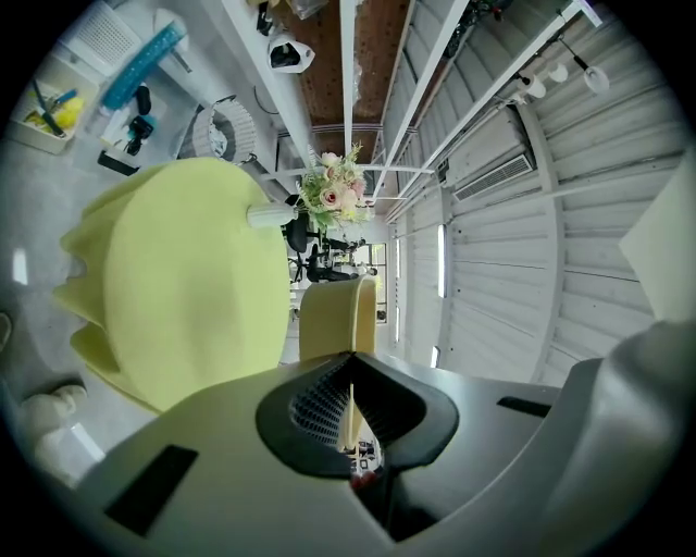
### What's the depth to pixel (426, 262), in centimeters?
about 416.1 centimeters

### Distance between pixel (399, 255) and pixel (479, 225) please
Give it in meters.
about 3.100 meters

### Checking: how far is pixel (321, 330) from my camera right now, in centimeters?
about 12.0 centimeters

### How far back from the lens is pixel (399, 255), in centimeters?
about 523.5 centimeters

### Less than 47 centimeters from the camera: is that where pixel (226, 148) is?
no

